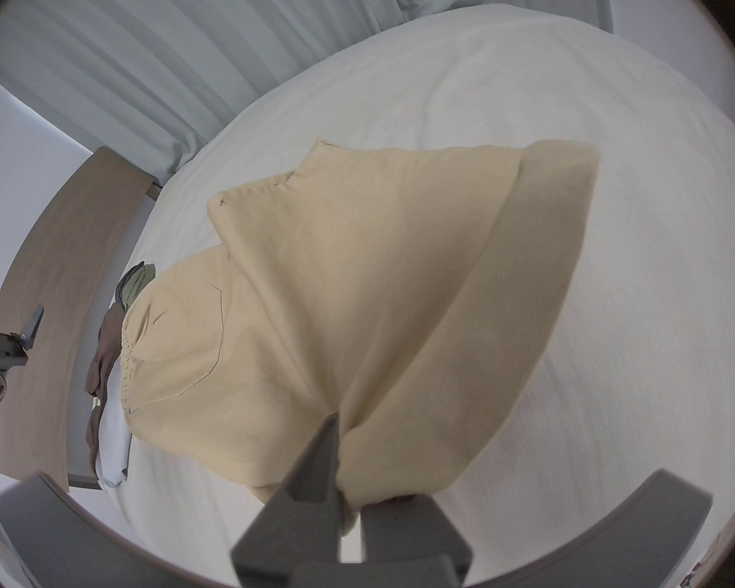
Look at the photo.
the point at 389,134 or the point at 342,190 nearer to camera
=> The point at 342,190
Range to the point at 255,338, in centimeters? No need to be exact.
=> 14 cm
Between the point at 248,292 and the point at 159,236, which is at greater depth?
=> The point at 159,236
What is the depth value of the point at 216,295, in centimeters? No need to be exact.
=> 18 cm
How far does the camera sit from the point at 276,263, in centimeters? No need to be exact.
=> 13 cm
If you measured straight from the point at 389,134 to the point at 342,190 with a ruler, what would you get, in centimeters? No need to be exact.
=> 10 cm
